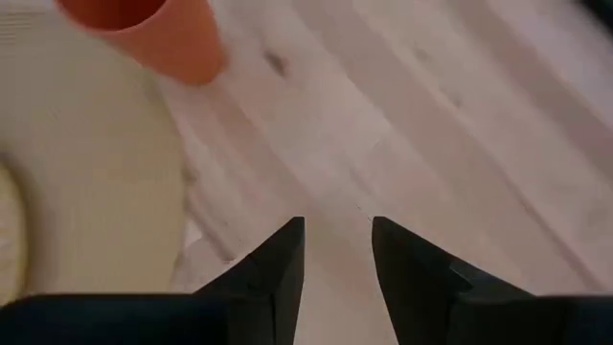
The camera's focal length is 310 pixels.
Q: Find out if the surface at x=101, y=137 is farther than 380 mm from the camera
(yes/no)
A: no
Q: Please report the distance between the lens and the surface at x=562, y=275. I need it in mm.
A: 233 mm
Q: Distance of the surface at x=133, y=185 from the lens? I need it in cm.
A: 26.1 cm
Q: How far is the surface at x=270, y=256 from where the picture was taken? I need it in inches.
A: 2.9 in
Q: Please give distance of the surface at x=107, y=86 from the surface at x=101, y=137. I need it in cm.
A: 4.6 cm
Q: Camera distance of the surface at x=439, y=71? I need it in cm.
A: 25.5 cm
